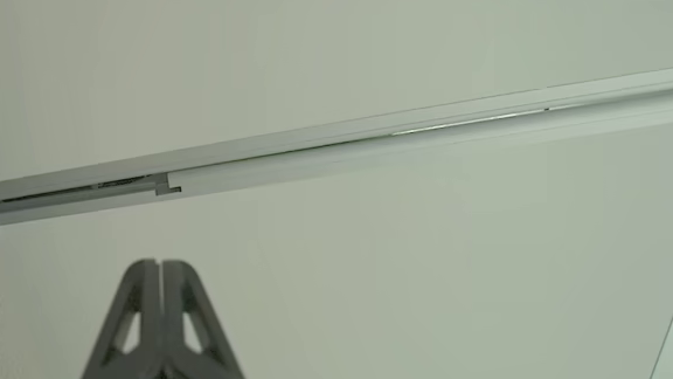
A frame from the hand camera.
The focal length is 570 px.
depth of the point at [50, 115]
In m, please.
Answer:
0.649 m
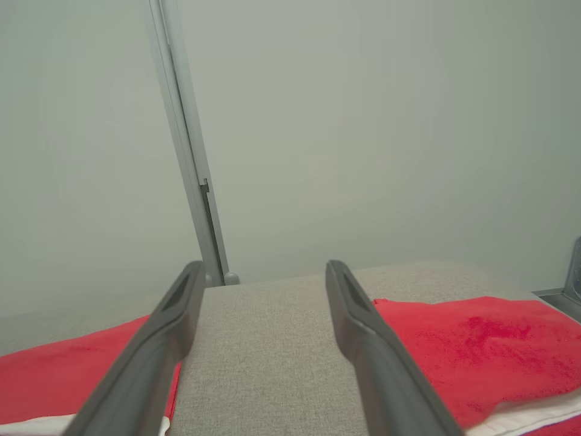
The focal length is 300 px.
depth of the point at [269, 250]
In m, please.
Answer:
0.797 m
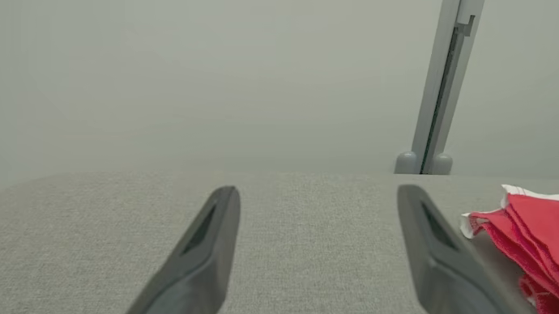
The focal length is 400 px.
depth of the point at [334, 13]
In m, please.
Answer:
0.654 m
